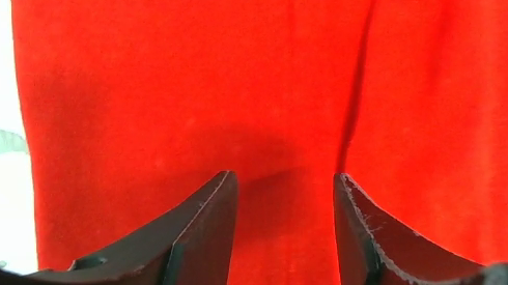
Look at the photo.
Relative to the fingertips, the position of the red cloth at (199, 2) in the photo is higher.
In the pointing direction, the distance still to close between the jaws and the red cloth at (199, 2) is 5cm.
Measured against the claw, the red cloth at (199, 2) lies left.
